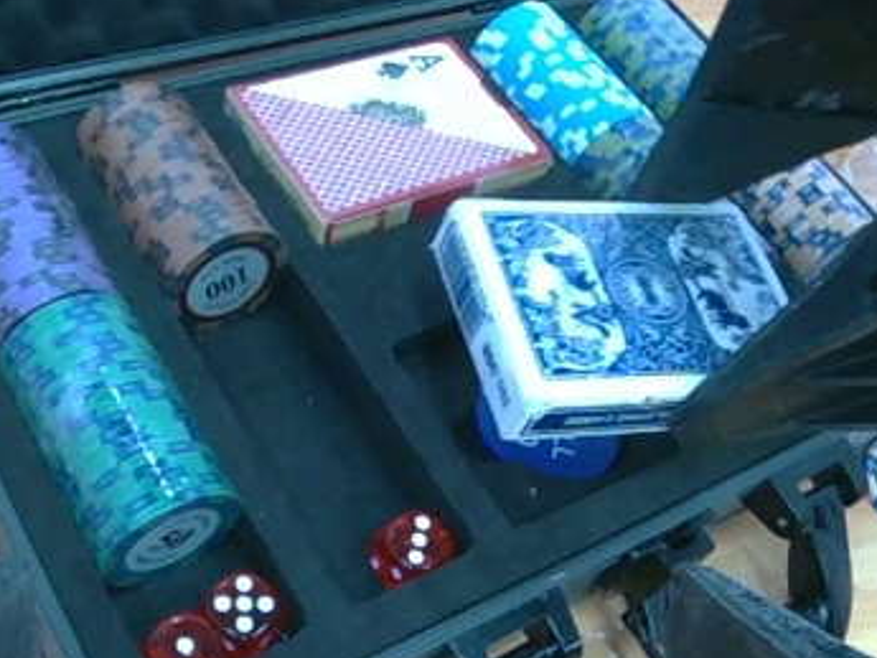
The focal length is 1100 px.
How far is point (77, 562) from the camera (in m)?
0.267
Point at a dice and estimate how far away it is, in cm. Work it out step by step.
Location: (410, 547)
Endpoints: (371, 569), (443, 526)
Span in the image = √((443 − 371)² + (569 − 526)²) = 84 px
Real span ≈ 2.3 cm
Depth = focal length × real span ÷ span in the image = 1100 × 2.3 ÷ 84 = 30.1 cm
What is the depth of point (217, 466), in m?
0.279
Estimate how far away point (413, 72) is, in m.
0.378
